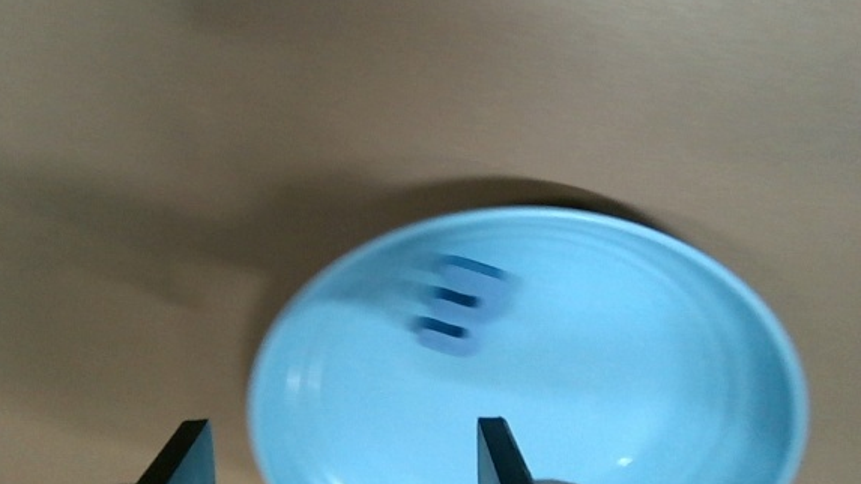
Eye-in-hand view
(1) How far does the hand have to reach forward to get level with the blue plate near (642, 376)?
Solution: Roughly 0.055 meters
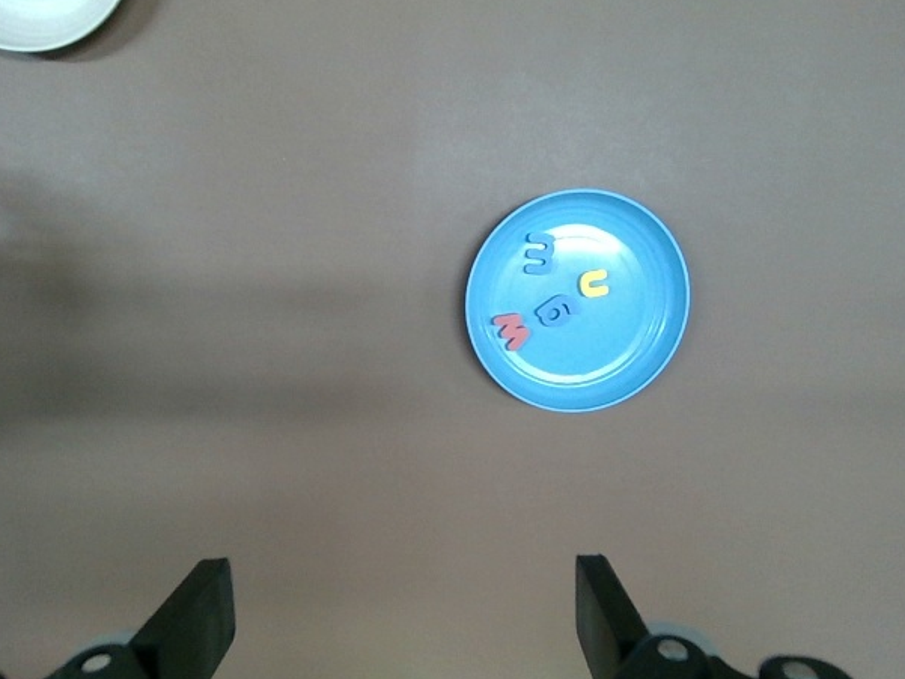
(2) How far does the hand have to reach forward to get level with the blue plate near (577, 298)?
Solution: Roughly 0.375 meters
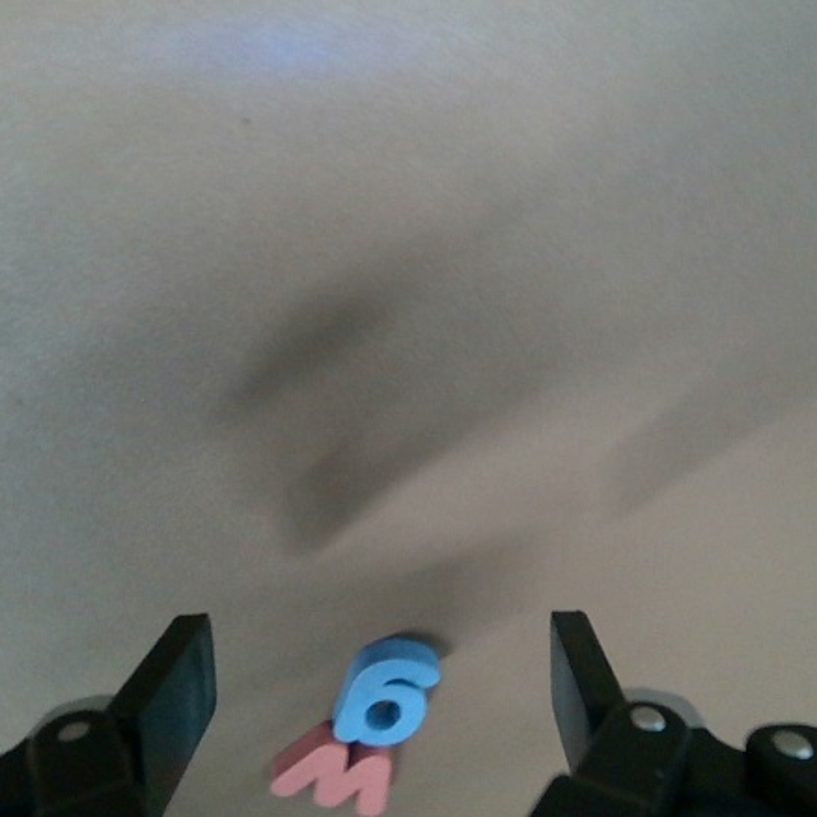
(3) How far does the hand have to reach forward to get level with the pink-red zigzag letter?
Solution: Roughly 0.037 meters
